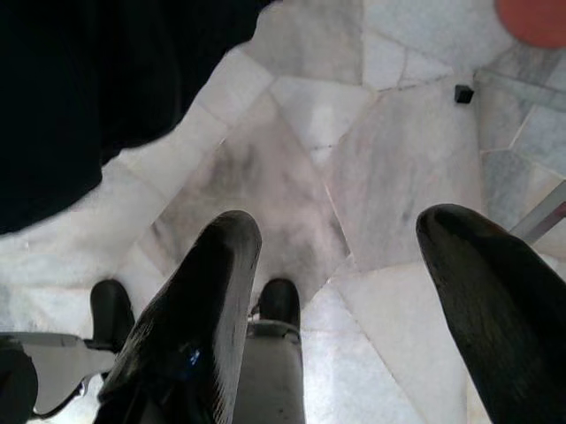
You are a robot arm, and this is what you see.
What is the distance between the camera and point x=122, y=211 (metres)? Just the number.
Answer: 0.660
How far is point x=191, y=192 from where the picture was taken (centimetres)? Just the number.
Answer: 65.8
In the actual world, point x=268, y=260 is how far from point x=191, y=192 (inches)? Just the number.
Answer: 7.4
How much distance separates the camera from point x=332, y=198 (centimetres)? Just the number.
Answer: 64.8
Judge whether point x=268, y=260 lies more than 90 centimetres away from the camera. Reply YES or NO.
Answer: NO.
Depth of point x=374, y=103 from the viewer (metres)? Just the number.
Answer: 0.652
